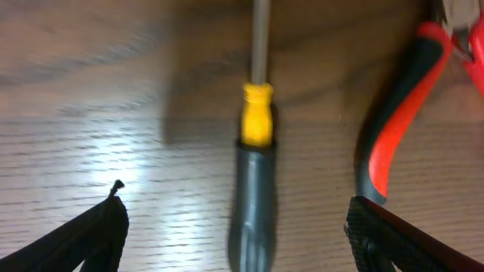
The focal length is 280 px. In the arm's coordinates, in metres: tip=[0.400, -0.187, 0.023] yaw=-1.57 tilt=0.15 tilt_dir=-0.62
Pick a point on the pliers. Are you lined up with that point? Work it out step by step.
Pliers: pixel (458, 32)
Spot straight below the gripper: (228, 172)
Error right in the picture ≈ 0.085 m
Error up in the picture ≈ 0.063 m
Picture right, in the arm's axes = (cos(yaw), sin(yaw)) = (cos(-1.57), sin(-1.57)) = (0.001, -1.000)
Picture up, in the arm's axes = (-sin(yaw), cos(yaw)) = (1.000, 0.001)
Move = error right * picture right + error up * picture up = 0.085 * (0.001, -1.000) + 0.063 * (1.000, 0.001) = (0.063, -0.085) m
Target = tip + move = (0.400, -0.187) + (0.063, -0.085) = (0.463, -0.272) m
Distance to move = sqrt(0.063^2 + (-0.085)^2) = 0.106 m
Lined up (within 0.02 m)? 0.106 >= 0.02, so no
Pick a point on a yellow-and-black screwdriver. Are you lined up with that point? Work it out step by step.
Yellow-and-black screwdriver: pixel (251, 239)
Spot straight below the gripper: (228, 172)
Error right in the picture ≈ 0.008 m
Error up in the picture ≈ -0.024 m
Picture right, in the arm's axes = (cos(yaw), sin(yaw)) = (cos(-1.57), sin(-1.57)) = (0.001, -1.000)
Picture up, in the arm's axes = (-sin(yaw), cos(yaw)) = (1.000, 0.001)
Move = error right * picture right + error up * picture up = 0.008 * (0.001, -1.000) + (-0.024) * (1.000, 0.001) = (-0.024, -0.008) m
Target = tip + move = (0.400, -0.187) + (-0.024, -0.008) = (0.376, -0.195) m
Distance to move = sqrt((-0.024)^2 + (-0.008)^2) = 0.025 m
Lined up (within 0.02 m)? 0.025 >= 0.02, so no
